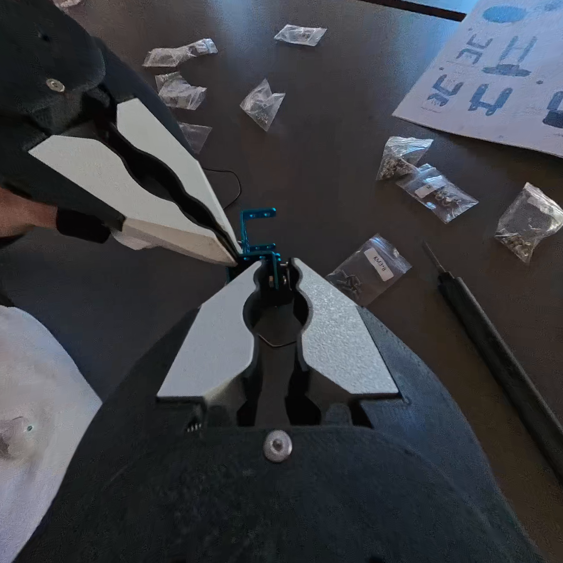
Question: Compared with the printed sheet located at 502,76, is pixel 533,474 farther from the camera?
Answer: no

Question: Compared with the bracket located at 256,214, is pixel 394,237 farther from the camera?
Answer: yes

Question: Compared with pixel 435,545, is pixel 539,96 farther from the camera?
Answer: yes

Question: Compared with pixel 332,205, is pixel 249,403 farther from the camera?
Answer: no

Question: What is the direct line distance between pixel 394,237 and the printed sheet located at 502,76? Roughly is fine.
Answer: 24 cm

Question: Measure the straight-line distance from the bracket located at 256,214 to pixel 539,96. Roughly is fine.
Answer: 32 cm

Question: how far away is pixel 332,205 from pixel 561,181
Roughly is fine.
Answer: 20 cm

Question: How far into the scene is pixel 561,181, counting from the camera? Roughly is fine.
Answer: 21 cm

